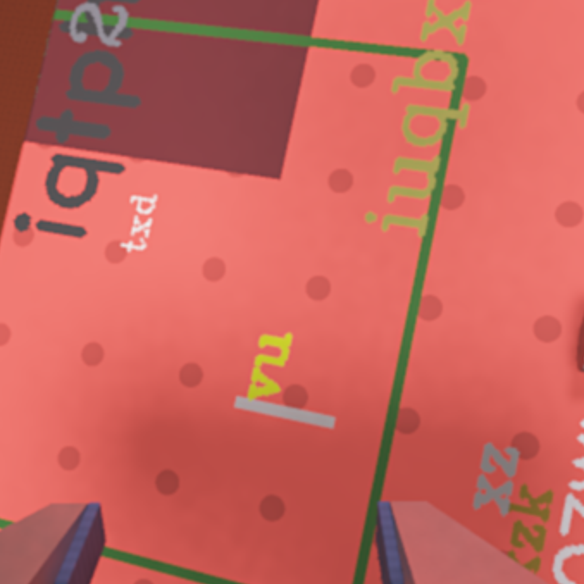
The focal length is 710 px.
**Question:** Straight-line distance, pixel (157, 233) to pixel (167, 259) in mm?
**Answer:** I get 7 mm.

**Question:** Is pixel (529, 472) nearer the camera than pixel (281, 171), or is it the reverse?
**Answer:** Closer: pixel (529, 472)

**Question:** Which has the larger distance to the camera, pixel (95, 238) or pixel (583, 264)?
**Answer:** Farther: pixel (95, 238)

**Question:** For this image, determine the depth of pixel (157, 233). (Unit: mm)
**Answer:** It's roughly 180 mm from the lens.

